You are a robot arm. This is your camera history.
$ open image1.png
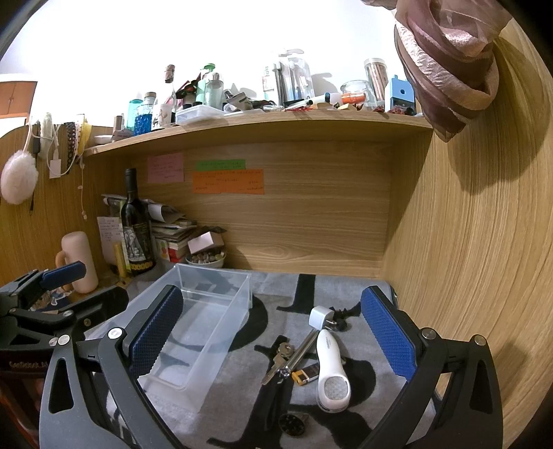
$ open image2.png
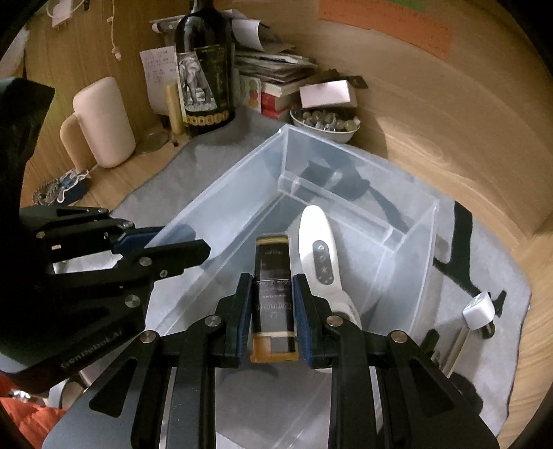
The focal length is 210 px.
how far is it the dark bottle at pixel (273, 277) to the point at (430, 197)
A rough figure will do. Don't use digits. Fifteen centimetres
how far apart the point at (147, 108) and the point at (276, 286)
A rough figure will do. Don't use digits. Forty-two centimetres
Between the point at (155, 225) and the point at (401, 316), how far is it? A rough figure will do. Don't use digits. Twenty-four centimetres
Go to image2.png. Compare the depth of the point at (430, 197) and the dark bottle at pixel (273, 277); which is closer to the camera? The dark bottle at pixel (273, 277)
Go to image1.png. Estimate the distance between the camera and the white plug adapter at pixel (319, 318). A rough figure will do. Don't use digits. Thirty-three centimetres
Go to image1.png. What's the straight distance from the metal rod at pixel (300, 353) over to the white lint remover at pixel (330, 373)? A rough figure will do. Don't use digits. Seven centimetres
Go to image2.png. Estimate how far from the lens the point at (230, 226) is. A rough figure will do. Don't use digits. Nineteen centimetres
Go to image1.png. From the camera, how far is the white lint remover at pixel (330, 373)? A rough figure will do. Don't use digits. Twenty centimetres
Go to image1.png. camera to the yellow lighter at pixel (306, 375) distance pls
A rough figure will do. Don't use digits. Twenty-three centimetres
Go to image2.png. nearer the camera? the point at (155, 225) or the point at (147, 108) The point at (155, 225)
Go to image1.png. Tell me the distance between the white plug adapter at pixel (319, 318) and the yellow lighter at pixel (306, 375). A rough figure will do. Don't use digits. Eleven centimetres
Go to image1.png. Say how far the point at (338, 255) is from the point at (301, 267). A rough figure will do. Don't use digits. Ten centimetres
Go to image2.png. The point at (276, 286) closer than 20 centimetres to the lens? Yes
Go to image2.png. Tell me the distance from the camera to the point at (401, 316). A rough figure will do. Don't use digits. Eleven centimetres
